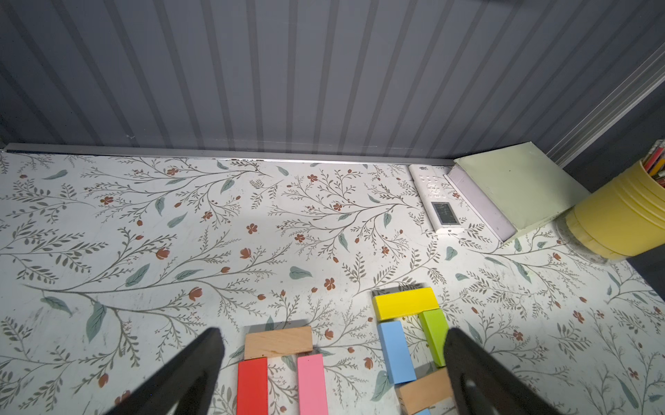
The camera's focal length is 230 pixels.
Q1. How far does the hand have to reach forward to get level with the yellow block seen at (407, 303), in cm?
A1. 16.7 cm

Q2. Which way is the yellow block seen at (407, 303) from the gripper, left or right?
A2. right

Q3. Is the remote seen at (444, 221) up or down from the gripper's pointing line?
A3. down

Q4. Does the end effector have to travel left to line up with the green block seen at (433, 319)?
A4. no

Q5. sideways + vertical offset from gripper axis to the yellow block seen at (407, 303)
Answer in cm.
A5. 10.3 cm to the right; 16.7 cm down

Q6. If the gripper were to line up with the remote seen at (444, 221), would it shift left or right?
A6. right

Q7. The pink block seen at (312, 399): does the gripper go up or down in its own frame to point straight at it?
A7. down

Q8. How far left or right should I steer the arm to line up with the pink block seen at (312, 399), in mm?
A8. 20 mm to the left

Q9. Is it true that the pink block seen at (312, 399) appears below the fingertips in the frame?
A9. yes

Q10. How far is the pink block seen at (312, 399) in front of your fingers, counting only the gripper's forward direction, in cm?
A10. 6.8 cm

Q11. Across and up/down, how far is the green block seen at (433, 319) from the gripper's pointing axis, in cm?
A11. 13.5 cm to the right; 17.9 cm down

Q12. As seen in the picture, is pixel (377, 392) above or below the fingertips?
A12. below

